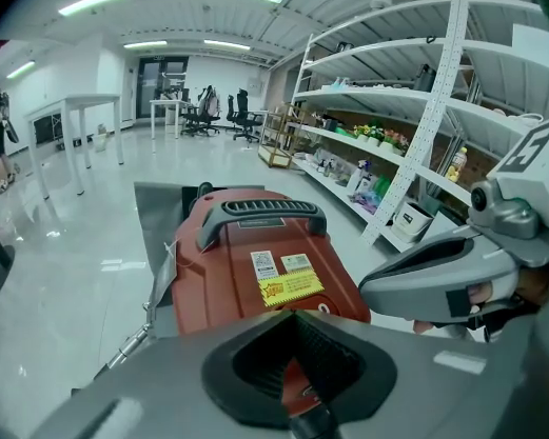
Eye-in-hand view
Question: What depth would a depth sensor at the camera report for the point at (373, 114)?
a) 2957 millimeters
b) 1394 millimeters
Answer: b

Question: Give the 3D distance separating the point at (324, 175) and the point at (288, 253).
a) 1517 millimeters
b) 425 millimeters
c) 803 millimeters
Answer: a

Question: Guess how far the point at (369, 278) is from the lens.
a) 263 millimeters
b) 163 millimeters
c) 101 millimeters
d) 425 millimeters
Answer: c

